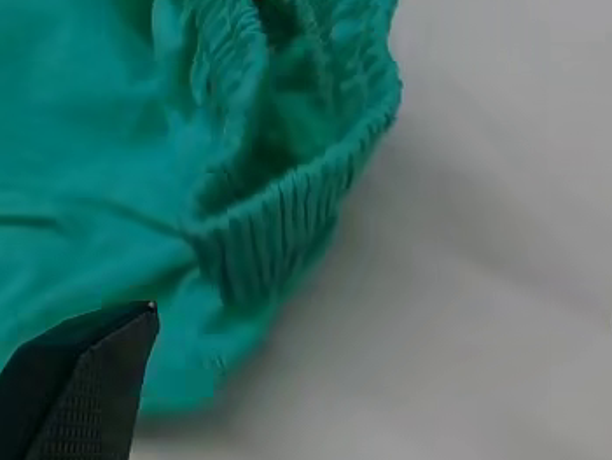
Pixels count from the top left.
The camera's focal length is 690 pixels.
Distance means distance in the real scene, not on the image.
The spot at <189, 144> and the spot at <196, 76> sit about 0.7 inches from each other.
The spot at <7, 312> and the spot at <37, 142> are 1.9 inches apart.
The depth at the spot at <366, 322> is 6.5 inches.
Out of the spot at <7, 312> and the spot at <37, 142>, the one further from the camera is the spot at <37, 142>.
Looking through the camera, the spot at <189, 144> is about 6.9 inches away.
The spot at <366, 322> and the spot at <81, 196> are 3.0 inches apart.
